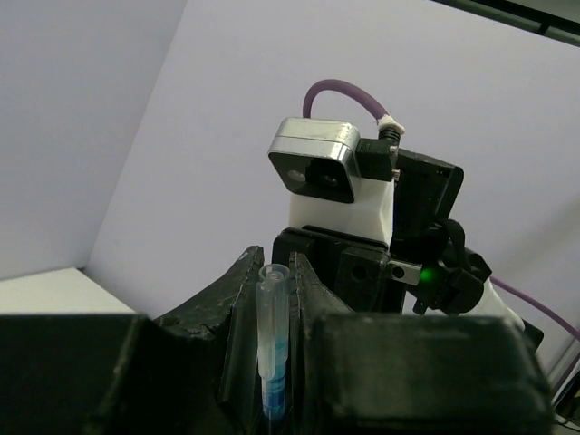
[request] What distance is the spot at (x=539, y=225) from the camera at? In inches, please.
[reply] 23.7 in from the camera.
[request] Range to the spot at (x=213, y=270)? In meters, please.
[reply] 0.831 m.
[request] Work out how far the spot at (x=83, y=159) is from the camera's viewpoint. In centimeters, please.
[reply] It's about 77.5 cm away.
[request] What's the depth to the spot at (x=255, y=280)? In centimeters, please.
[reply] It's about 11.4 cm away.
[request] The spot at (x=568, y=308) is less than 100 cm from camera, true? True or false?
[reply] true
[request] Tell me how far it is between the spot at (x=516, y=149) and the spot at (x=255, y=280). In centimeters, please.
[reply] Around 64.6 cm, point to point.
